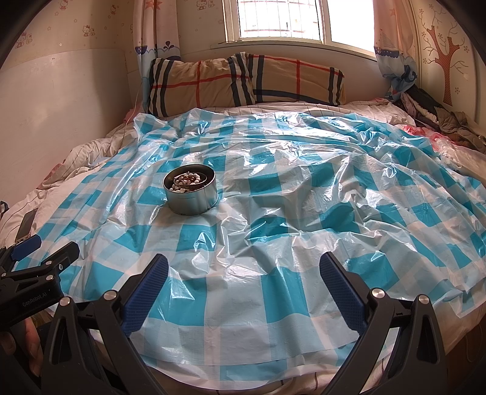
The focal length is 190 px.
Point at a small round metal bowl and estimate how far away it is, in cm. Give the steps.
Location: (196, 202)
Endpoints: (165, 193), (216, 186)
Size in pixels = √((216 − 165)² + (193 − 186)²) = 51 px
Real size ≈ 8.8 cm
Distance from the camera = focal length × real size / size in pixels = 190 × 8.8 / 51 = 32.8 cm
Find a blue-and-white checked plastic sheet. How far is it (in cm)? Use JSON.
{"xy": [243, 311], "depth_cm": 15.4}
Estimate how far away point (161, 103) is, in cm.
89.6
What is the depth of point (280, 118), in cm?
73.7
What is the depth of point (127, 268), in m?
0.197
